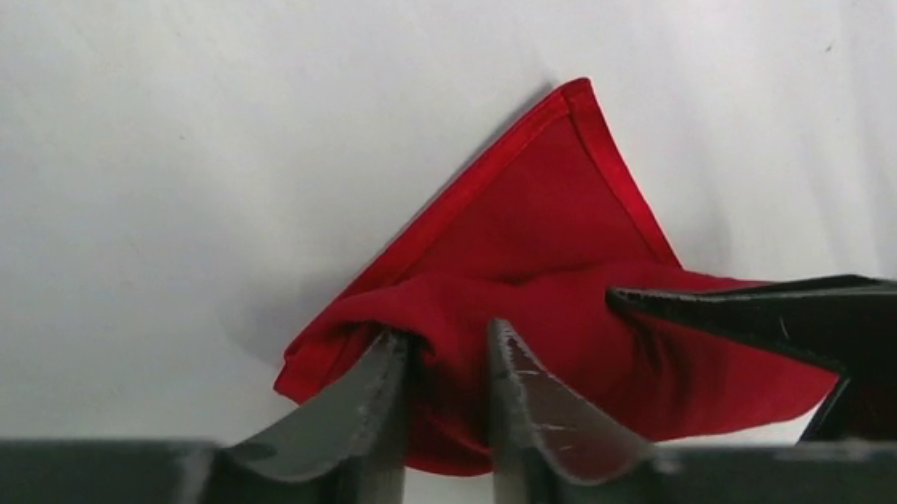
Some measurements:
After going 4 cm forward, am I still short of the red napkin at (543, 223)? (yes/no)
Yes.
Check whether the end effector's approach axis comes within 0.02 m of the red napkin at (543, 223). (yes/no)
No.
